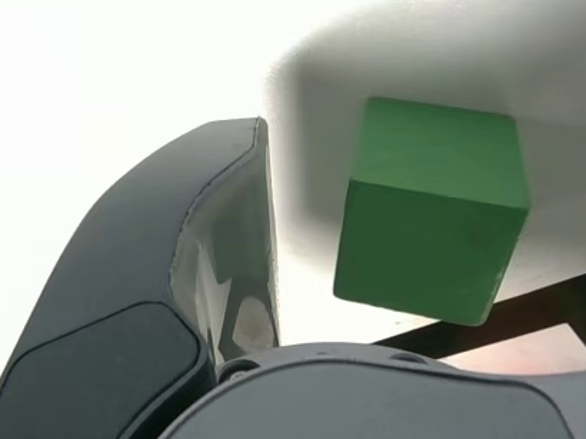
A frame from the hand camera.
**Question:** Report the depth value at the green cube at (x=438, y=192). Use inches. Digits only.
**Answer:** 4.8

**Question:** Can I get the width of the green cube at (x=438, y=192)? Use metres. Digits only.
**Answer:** 0.038

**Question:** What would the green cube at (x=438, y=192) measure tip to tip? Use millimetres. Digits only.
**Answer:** 54

